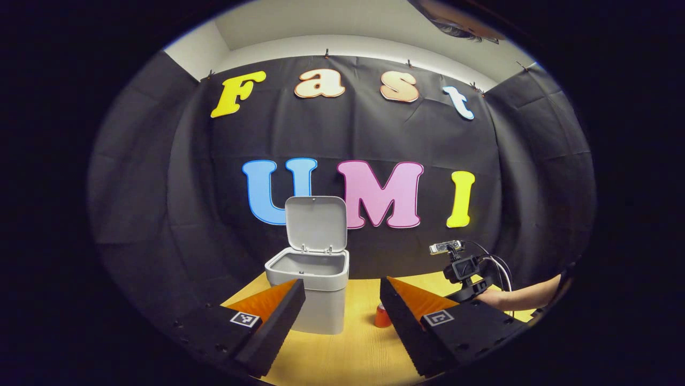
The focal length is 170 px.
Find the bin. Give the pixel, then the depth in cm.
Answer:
(313, 292), 33.3 cm

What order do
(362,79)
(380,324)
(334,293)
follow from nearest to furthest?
(334,293), (380,324), (362,79)

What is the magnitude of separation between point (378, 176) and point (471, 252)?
2.414 ft

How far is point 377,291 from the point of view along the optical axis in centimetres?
65.9

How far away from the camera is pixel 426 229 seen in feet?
2.338

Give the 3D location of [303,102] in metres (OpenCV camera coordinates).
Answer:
(-0.180, -0.493, 0.652)

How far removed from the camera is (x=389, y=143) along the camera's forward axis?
67.0 cm

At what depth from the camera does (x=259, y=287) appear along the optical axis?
63.8 cm

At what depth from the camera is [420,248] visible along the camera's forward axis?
730 mm

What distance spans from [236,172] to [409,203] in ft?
2.586

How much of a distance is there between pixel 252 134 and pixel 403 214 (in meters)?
0.785

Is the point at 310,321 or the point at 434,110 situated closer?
the point at 310,321

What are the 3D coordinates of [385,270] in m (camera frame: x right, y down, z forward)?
(0.208, 0.409, 0.762)

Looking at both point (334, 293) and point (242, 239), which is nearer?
point (334, 293)

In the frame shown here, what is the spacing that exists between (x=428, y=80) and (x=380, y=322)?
1.276 metres

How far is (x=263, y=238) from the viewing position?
0.731m

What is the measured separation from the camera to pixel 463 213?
2.271ft

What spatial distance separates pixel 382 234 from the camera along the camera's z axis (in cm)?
72.3
